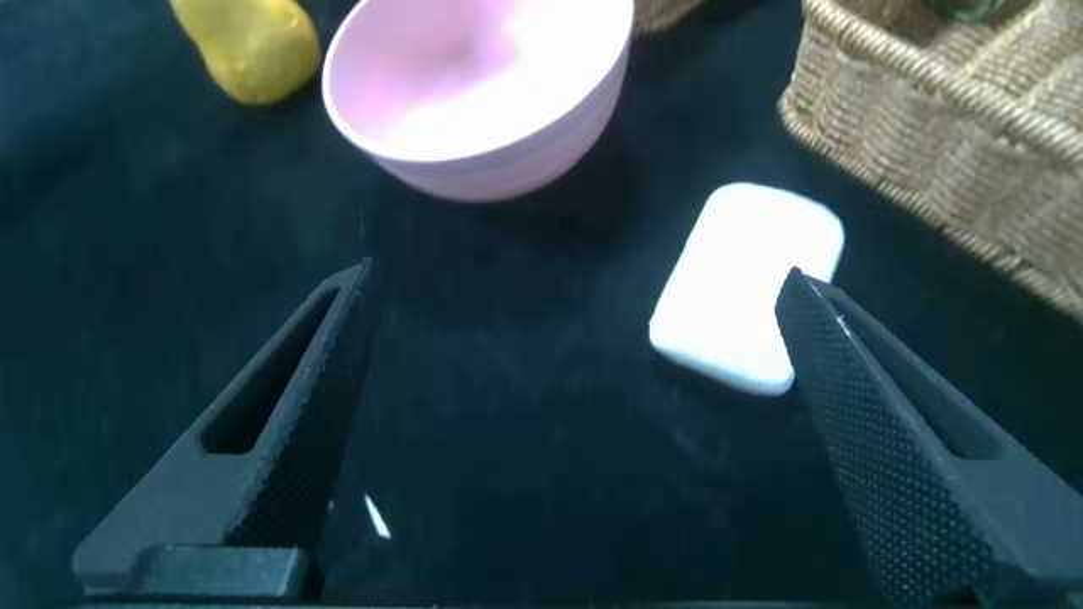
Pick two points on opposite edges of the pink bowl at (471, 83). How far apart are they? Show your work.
Actual size ≈ 13.5 cm
Edges: (324, 100), (616, 100)
Size in pixels = 616 - 324 = 292 px
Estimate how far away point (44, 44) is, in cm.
46.8
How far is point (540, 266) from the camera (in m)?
0.274
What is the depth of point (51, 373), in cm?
31.6
